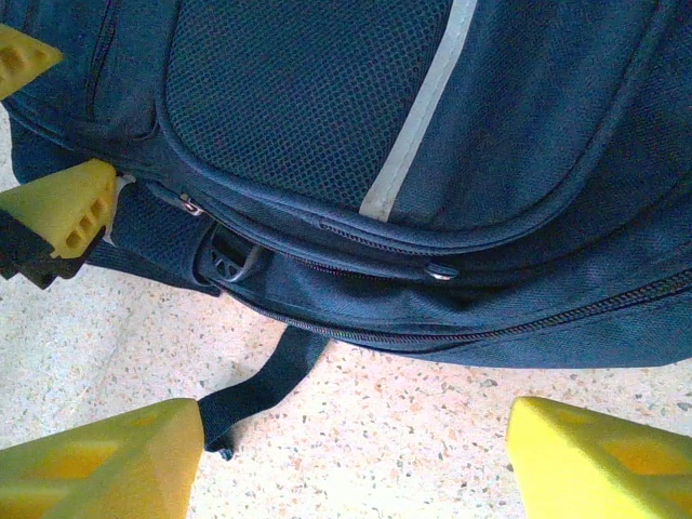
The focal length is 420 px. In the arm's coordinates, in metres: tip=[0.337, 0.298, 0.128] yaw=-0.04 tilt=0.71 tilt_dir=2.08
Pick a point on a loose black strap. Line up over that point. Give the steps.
Loose black strap: pixel (271, 373)
Going straight down, the gripper lands at: (454, 365)
Offset right in the image ≈ -0.099 m
Offset up in the image ≈ -0.007 m
Image right, in the arm's axes = (cos(yaw), sin(yaw)) = (cos(-0.04), sin(-0.04)) = (0.999, -0.040)
Image up, in the arm's axes = (-sin(yaw), cos(yaw)) = (0.040, 0.999)
Move = offset right × image right + offset up × image up = -0.099 × (0.999, -0.040) + (-0.007) × (0.040, 0.999) = (-0.099, -0.003) m
Target = tip + move = (0.337, 0.298) + (-0.099, -0.003) = (0.238, 0.295) m
Length of the move = √((-0.099)² + (-0.003)²) = 0.099 m
Lined up already (within 0.02 m)? 0.099 ≥ 0.02, so no
